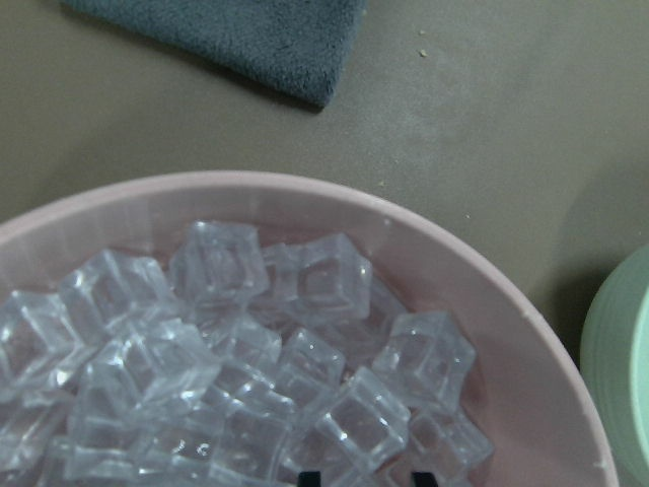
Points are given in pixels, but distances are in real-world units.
**How far does point <116, 333> sit from point <411, 210>?**
5.5in.

**How far does point <116, 333> lie from the point of view of this shot?**
5.6in.

**Verify: point <477, 417> has smaller depth from the camera than point <411, 210>.**
Yes.

**camera to point <40, 349> distance pls**
5.3in.

**Which is nearer to the camera, would you say: point <560, 102> or point <611, 299>?**
Point <611, 299>.

**how far away is point <55, 337> from the camera in this shot**
5.4in.

